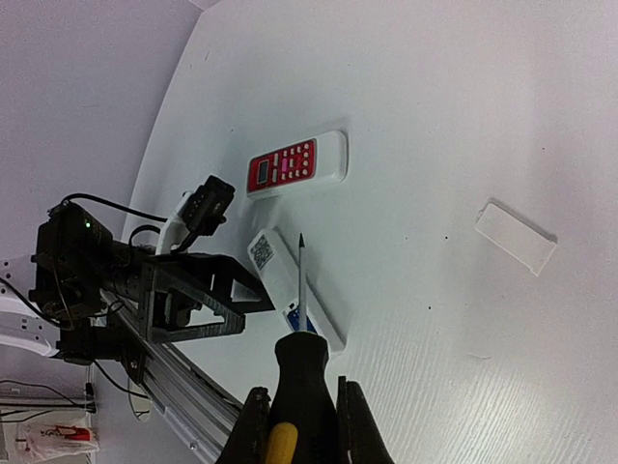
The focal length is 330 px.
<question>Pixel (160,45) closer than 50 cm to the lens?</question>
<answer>nope</answer>
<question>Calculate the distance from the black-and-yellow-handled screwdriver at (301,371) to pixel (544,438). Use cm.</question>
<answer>about 21.2 cm</answer>
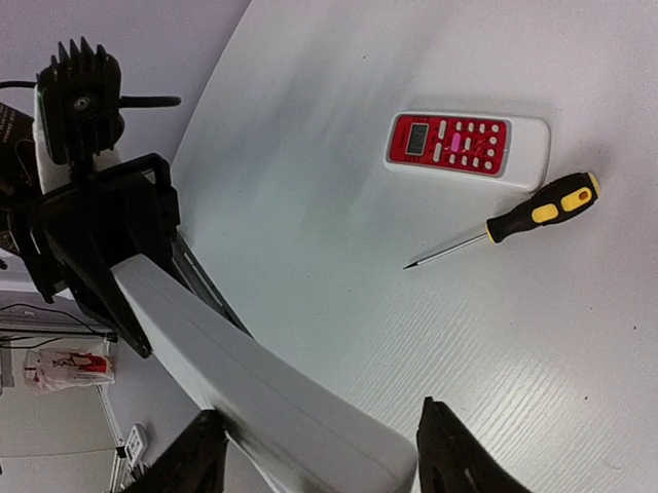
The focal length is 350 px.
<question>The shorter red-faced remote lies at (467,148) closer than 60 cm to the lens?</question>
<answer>yep</answer>
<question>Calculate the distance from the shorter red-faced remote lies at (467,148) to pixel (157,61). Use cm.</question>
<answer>about 52.9 cm</answer>
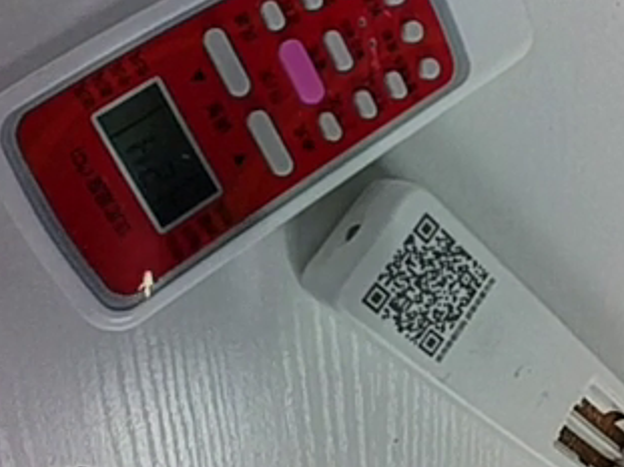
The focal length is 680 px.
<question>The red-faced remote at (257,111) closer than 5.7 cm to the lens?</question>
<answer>nope</answer>
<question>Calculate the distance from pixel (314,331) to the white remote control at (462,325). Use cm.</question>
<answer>about 3.7 cm</answer>
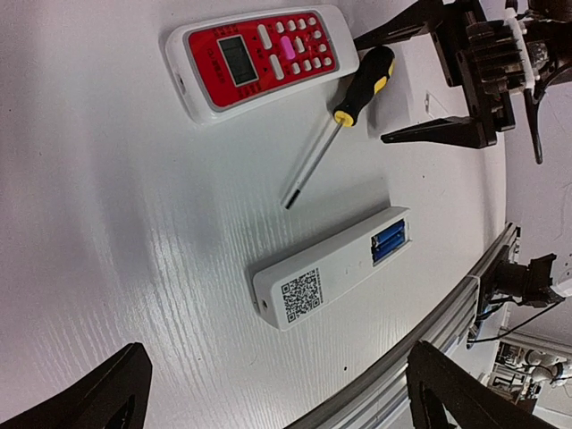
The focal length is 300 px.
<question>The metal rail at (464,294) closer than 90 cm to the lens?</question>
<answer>yep</answer>
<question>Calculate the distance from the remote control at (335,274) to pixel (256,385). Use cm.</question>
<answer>about 9.5 cm</answer>
